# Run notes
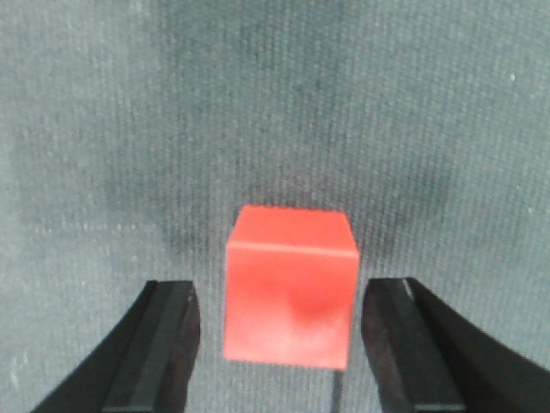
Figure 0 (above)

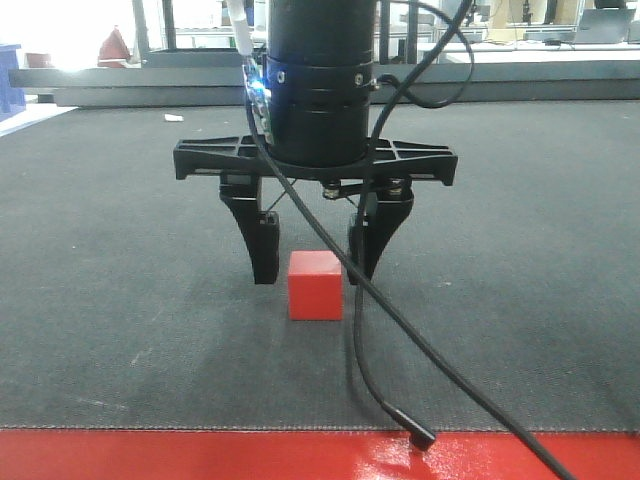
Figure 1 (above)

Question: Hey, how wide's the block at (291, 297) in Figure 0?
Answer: For the block at (291, 297) in Figure 0, the width is 1.3 inches.

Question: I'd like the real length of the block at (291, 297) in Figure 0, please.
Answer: The overall length of the block at (291, 297) in Figure 0 works out to 1.8 inches.

